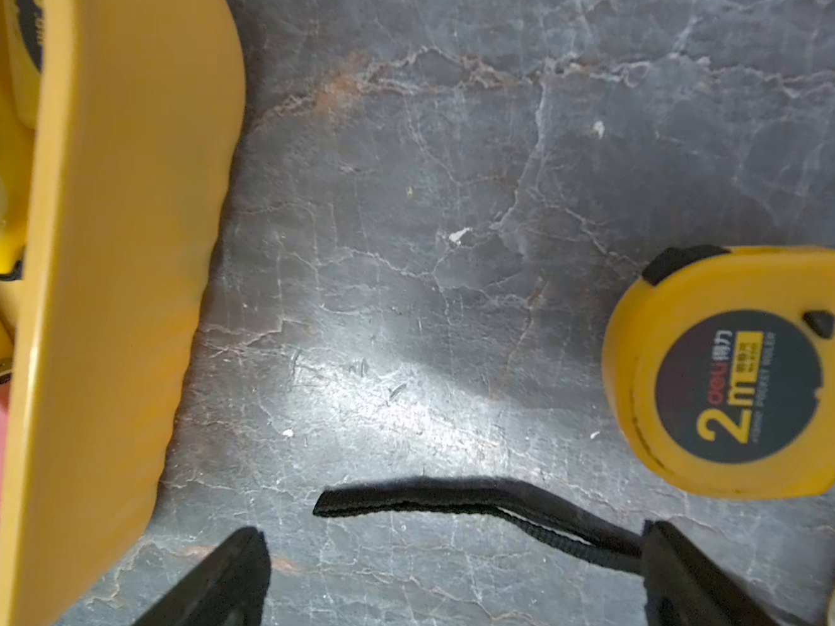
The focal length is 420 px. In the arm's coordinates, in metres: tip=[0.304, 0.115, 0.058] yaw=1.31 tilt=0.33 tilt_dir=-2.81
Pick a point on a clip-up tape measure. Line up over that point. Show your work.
Clip-up tape measure: at (742, 330)
Where the gripper would land: (481, 450)
Offset right in the image ≈ 0.062 m
Offset up in the image ≈ 0.049 m
Image right, in the arm's axes = (cos(yaw), sin(yaw)) = (cos(1.31), sin(1.31)) = (0.258, 0.966)
Image up, in the arm's axes = (-sin(yaw), cos(yaw)) = (-0.966, 0.258)
Move = offset right · image right + offset up · image up = 0.062 · (0.258, 0.966) + 0.049 · (-0.966, 0.258) = (-0.031, 0.073) m
New position = tip + move = (0.304, 0.115) + (-0.031, 0.073) = (0.273, 0.188) m
Distance to move = √((-0.031)² + 0.073²) = 0.079 m
Lined up already (within 0.02 m)? 0.079 ≥ 0.02, so no
